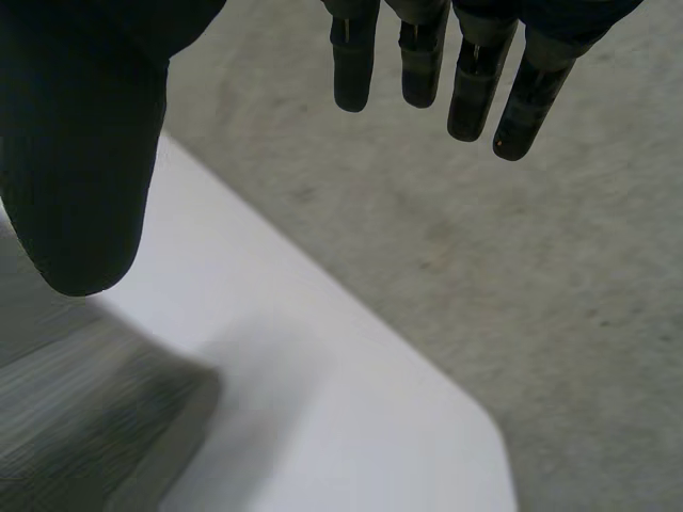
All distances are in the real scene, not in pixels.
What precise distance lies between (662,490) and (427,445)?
0.421 metres

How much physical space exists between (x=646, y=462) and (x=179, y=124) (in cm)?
85.2

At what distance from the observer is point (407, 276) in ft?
2.027

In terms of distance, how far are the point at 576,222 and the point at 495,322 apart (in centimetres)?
17.4

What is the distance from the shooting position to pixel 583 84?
512mm

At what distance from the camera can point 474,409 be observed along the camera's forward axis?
1.991 feet

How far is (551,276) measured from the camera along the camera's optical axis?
1.874 feet

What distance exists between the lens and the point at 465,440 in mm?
519

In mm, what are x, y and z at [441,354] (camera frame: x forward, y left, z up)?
(632, -156, -154)

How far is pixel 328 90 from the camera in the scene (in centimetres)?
58.5

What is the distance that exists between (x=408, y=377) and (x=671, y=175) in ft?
1.350

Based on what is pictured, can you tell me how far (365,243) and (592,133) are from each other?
1.067 ft

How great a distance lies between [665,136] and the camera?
0.503 metres

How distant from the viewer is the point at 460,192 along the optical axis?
574mm

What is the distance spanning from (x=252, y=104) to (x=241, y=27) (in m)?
0.106

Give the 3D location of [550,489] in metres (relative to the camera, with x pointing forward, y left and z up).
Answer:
(0.642, -0.328, -0.365)

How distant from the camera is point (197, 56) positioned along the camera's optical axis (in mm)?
618

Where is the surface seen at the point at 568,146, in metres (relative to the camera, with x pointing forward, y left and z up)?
(0.531, -0.293, 0.135)
